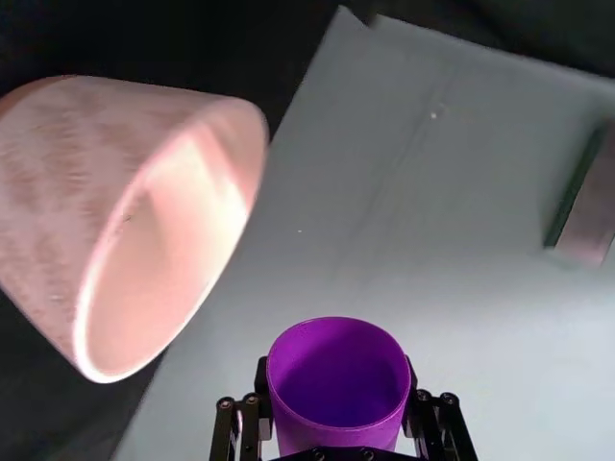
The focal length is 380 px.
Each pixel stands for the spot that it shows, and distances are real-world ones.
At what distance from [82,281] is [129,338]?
8.2cm

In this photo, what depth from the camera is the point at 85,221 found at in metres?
0.113

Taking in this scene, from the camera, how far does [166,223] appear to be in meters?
0.229

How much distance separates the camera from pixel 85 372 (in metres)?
0.134

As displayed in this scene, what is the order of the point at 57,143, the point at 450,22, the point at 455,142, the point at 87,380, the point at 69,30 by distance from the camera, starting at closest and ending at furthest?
the point at 57,143, the point at 69,30, the point at 87,380, the point at 450,22, the point at 455,142

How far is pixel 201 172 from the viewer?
215 mm

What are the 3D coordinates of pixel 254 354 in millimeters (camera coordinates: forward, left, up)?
(741, 103, -243)

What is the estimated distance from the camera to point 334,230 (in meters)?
0.744

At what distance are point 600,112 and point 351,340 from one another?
2.727 ft

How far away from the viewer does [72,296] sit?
11.4 centimetres

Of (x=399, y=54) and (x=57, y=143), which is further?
(x=399, y=54)

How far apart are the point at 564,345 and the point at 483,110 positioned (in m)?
0.469

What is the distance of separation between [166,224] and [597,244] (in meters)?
0.772

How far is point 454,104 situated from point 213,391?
74.1 centimetres

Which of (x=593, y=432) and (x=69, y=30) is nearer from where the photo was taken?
(x=69, y=30)

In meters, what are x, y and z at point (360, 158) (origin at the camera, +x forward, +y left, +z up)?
(0.749, -0.107, 0.143)

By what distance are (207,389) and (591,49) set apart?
0.928 meters

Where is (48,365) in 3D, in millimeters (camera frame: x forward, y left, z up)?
(250, 172, -90)

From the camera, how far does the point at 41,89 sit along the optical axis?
14.3 cm

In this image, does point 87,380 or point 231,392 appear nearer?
point 87,380

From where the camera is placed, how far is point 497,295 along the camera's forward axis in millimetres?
712

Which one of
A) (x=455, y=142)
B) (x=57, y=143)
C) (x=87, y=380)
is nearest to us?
(x=57, y=143)

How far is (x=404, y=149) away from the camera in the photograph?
29.33 inches
